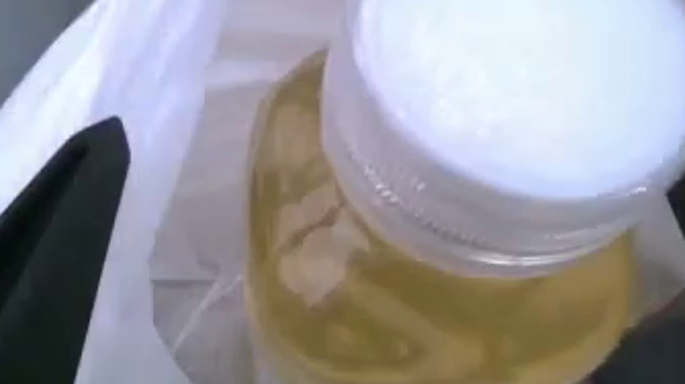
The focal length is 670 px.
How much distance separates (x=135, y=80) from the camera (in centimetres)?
13.9

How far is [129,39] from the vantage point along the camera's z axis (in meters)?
0.137

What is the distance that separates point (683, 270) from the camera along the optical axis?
0.257 meters

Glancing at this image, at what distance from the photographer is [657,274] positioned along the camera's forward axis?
0.256 meters

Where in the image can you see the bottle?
(479, 193)

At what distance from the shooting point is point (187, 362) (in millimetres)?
229

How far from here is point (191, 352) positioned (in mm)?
231
